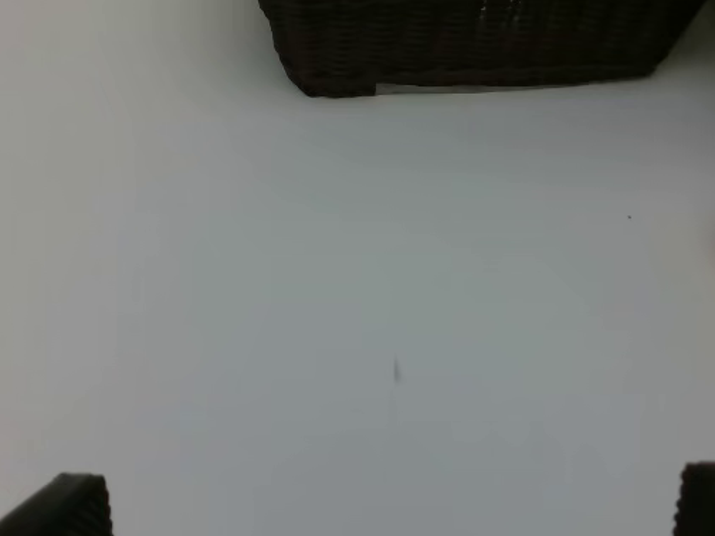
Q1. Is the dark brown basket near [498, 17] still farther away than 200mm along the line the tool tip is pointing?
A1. Yes.

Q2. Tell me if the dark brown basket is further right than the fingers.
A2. Yes.

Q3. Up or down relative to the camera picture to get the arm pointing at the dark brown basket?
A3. Up.

